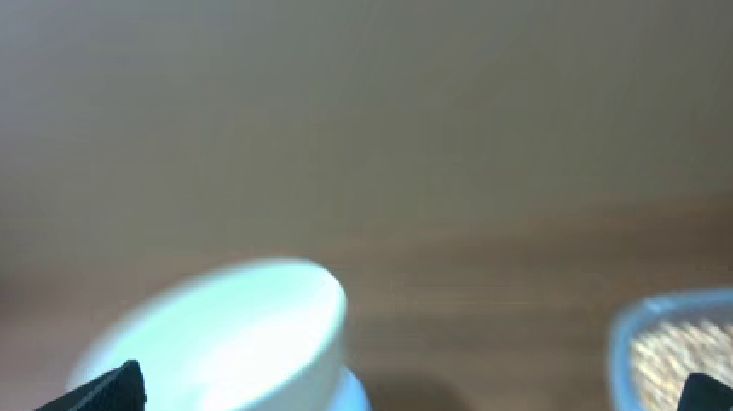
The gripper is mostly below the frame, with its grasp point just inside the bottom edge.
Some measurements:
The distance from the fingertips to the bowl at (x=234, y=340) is 35.7 centimetres.
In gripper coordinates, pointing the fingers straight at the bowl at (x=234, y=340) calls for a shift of 13.6 centimetres to the left and 20.1 centimetres down.
